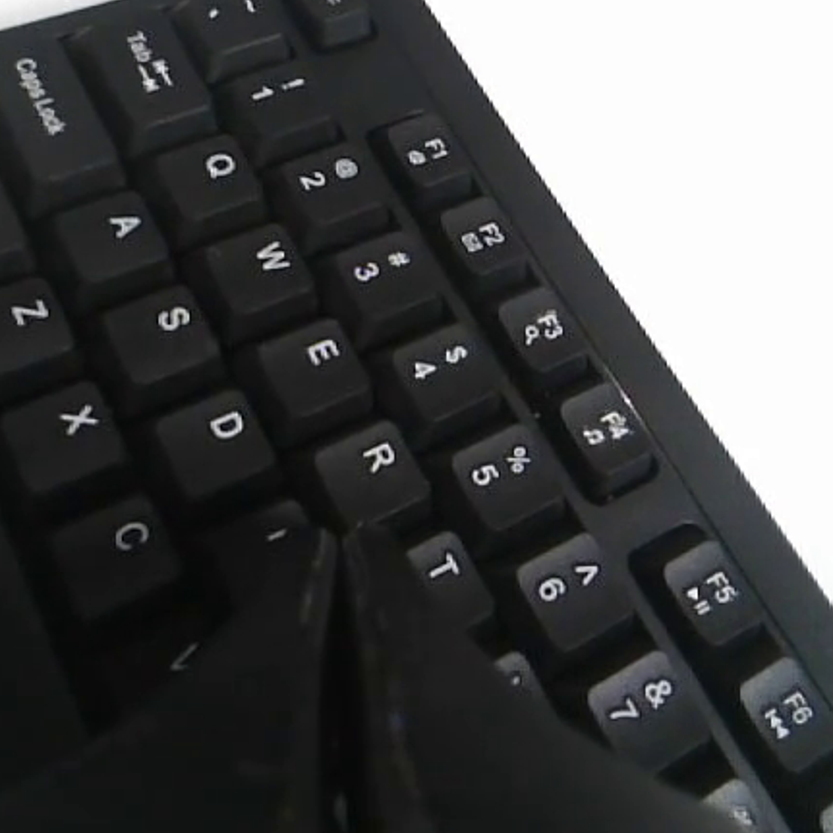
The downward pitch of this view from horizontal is 63 degrees.
